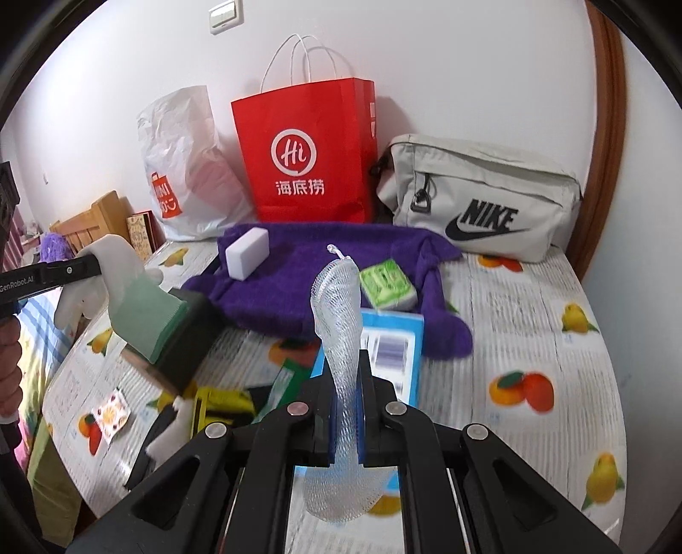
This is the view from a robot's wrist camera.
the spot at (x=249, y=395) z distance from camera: 23.3cm.
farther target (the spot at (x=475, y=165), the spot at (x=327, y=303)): The spot at (x=475, y=165).
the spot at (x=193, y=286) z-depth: 33.6cm.
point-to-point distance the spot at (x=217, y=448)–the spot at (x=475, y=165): 42.7cm.
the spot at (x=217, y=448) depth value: 5.4cm.
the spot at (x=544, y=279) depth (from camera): 34.7cm.
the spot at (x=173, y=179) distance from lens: 37.9cm.
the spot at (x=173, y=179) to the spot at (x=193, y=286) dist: 22.8cm.
